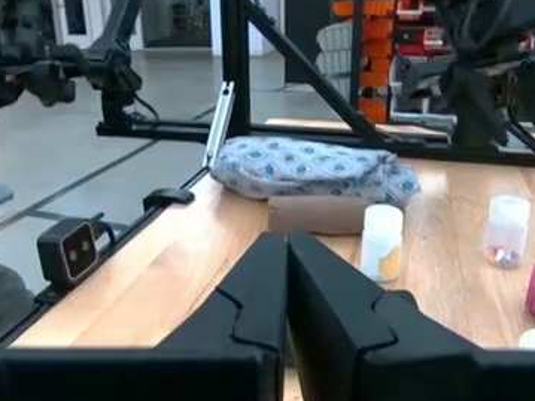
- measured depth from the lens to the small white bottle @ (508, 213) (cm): 43.6
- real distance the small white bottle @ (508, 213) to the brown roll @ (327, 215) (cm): 16.6
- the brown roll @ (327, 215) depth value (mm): 498
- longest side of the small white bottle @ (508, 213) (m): 0.066
